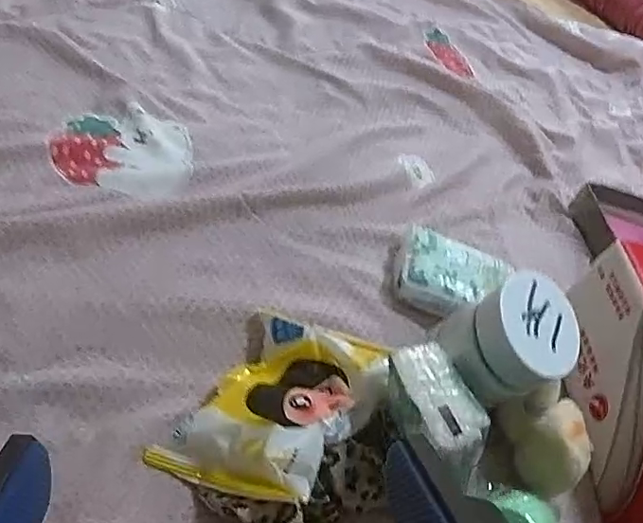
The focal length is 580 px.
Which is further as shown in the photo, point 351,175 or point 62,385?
point 351,175

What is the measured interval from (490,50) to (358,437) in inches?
20.97

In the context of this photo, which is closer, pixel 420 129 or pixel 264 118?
pixel 264 118

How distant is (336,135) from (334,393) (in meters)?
0.236

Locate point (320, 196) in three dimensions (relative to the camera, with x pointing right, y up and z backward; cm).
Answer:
(0.0, 4.0, -36.1)

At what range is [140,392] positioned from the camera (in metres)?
0.247

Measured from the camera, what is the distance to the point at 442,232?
1.318 feet

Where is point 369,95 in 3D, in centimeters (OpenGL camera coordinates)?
(4.4, 14.1, -48.2)

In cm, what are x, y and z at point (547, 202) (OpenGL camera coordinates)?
(19.5, 5.1, -47.1)

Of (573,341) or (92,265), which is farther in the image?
(92,265)

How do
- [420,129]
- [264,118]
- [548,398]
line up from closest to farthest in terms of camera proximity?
1. [548,398]
2. [264,118]
3. [420,129]

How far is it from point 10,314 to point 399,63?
42.4 centimetres

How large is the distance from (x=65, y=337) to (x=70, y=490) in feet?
0.237

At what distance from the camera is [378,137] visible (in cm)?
44.6

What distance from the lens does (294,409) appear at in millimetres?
227

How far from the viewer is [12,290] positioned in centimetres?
24.8

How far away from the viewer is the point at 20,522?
9.0 centimetres

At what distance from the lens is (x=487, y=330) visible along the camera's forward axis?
234 mm

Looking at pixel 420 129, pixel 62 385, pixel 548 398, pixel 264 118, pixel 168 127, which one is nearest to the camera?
pixel 62 385

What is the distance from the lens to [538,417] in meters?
0.273

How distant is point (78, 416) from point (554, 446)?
223 millimetres

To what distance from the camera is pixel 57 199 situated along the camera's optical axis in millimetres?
295

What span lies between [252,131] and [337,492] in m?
0.259
